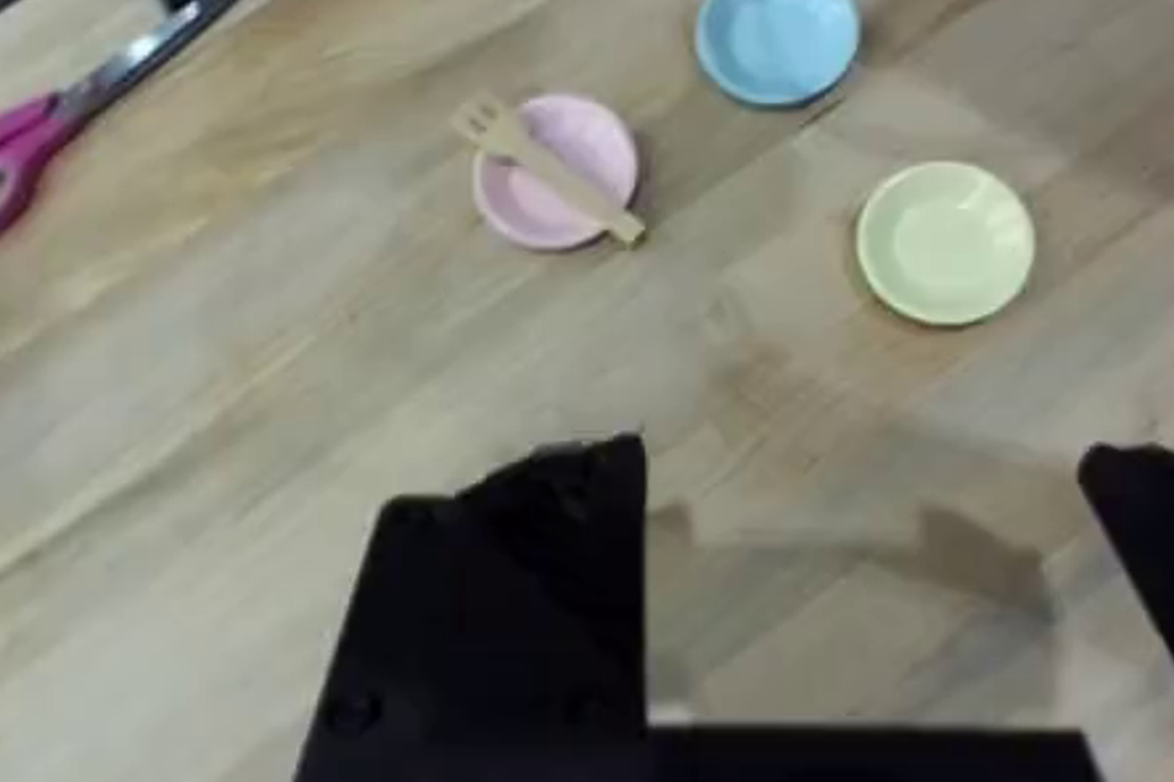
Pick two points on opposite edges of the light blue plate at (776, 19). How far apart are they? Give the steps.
Actual size ≈ 7.9 cm
Opposite edges: (696, 33), (858, 33)
Size in pixels = 858 - 696 = 162 px
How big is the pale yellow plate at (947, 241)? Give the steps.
Actual size ≈ 8.0 cm
Opposite edges: (858, 243), (1035, 243)
Size in pixels = 1035 - 858 = 177 px
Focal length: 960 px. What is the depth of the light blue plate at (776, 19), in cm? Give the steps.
Depth = focal length · actual size / size in pixels = 960 · 7.9 / 162 = 46.8 cm
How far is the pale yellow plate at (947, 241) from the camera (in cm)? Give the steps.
Depth = focal length · actual size / size in pixels = 960 · 8.0 / 177 = 43.4 cm
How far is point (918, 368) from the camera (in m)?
0.439
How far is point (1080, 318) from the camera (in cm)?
43.9
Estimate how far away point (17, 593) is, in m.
0.444
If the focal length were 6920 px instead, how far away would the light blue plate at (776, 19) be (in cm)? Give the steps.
Depth = focal length · actual size / size in pixels = 6920 · 7.9 / 162 = 337.5 cm
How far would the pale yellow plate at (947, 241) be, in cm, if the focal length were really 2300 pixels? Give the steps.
Depth = focal length · actual size / size in pixels = 2300 · 8.0 / 177 = 104.0 cm
